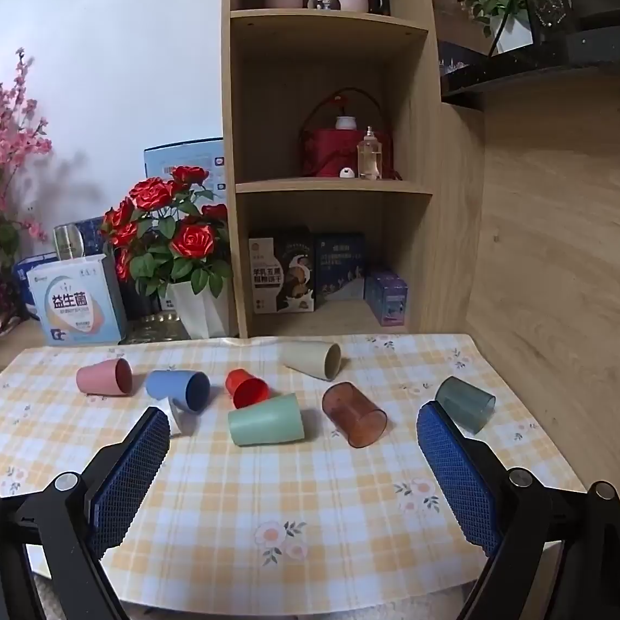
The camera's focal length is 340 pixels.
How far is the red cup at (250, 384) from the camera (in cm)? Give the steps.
Real span ≈ 6.0 cm
Edge pixels: (228, 392), (262, 380)
Apparent span = √((262 − 228)² + (392 − 380)²) = 36 px
Depth = focal length × real span ÷ apparent span = 340 × 6.0 ÷ 36 = 56.7 cm
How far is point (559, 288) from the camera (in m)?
0.420
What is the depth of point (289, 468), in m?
0.447
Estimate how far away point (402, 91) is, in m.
0.660
